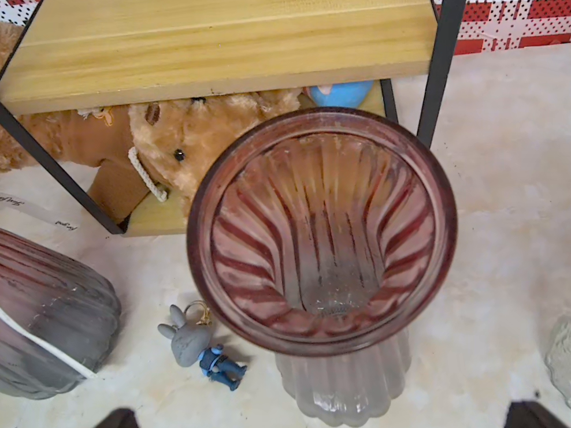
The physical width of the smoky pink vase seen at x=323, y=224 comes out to 9.0 cm.
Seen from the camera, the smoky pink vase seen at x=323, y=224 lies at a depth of 19.5 cm.
